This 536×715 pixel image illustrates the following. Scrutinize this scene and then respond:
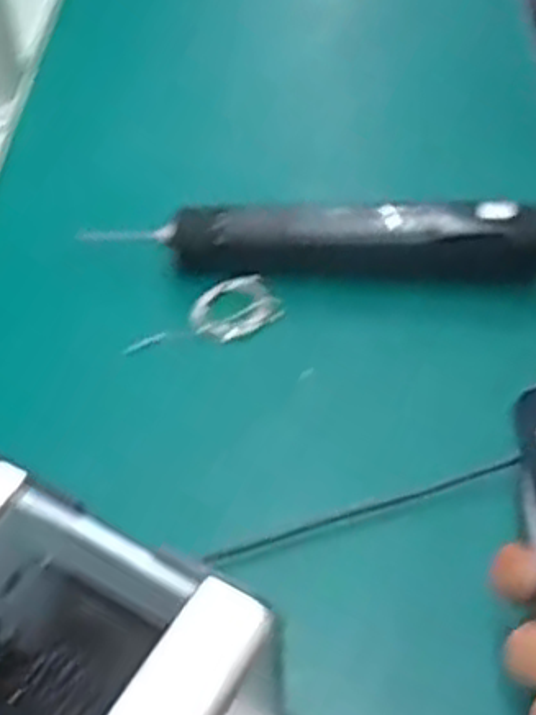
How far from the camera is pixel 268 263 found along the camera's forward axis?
558 millimetres

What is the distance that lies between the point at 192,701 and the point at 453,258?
0.33m

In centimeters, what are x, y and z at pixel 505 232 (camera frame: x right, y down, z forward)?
(12.4, -6.6, 53.7)

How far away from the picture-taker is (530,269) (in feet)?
1.78

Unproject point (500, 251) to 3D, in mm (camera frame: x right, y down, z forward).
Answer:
(122, -56, 540)

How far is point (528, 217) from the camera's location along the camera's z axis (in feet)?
1.75

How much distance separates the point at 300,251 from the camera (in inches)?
21.88

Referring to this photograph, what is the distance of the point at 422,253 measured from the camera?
548 millimetres

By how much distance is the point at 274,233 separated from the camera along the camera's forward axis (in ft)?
1.82

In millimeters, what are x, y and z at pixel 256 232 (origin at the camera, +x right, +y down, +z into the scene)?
(-6, -68, 555)

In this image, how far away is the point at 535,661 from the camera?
0.36 m

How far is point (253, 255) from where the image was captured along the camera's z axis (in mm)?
558

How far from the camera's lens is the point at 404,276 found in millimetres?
554
